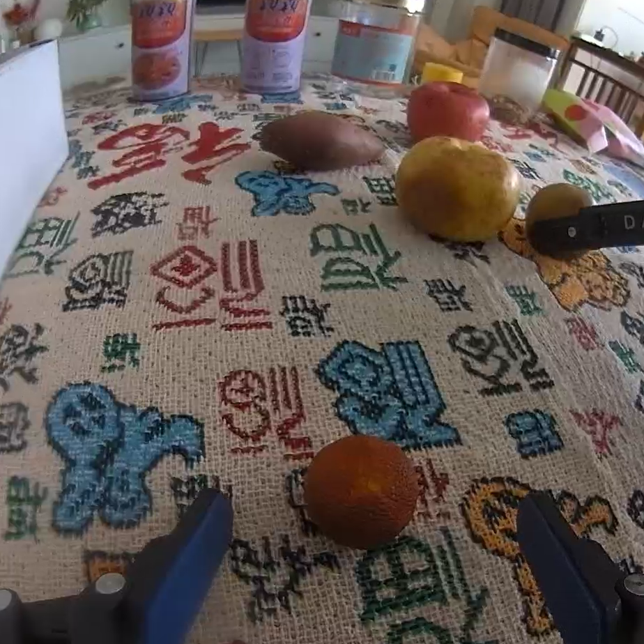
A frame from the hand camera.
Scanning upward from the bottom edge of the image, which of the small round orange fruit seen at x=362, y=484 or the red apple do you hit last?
the red apple
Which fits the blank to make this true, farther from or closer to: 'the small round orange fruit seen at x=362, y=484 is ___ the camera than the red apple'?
closer to
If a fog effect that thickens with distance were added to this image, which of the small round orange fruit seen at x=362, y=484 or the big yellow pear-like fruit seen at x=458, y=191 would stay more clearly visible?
the small round orange fruit
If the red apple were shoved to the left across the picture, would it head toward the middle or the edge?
the middle
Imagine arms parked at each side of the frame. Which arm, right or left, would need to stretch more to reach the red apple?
left
